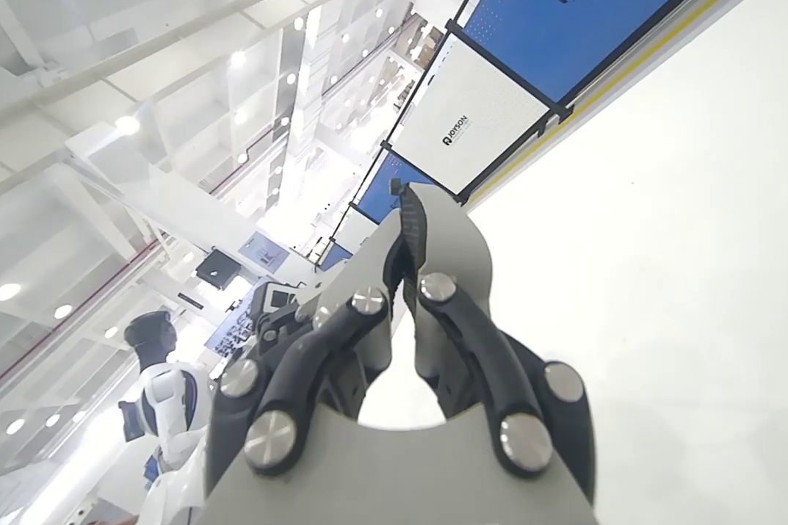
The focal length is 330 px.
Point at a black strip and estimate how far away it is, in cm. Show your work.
Location: (454, 28)
Edges: (447, 24), (562, 111)
Span in pixels = sqrt((562 - 447)^2 + (111 - 24)^2) = 144 px
Physical span: about 98.4 cm
Depth = focal length * physical span / span in pixels = 330 * 98.4 / 144 = 225.5 cm
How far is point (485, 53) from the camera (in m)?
2.267
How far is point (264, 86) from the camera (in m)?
6.859
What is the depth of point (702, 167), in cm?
27.8
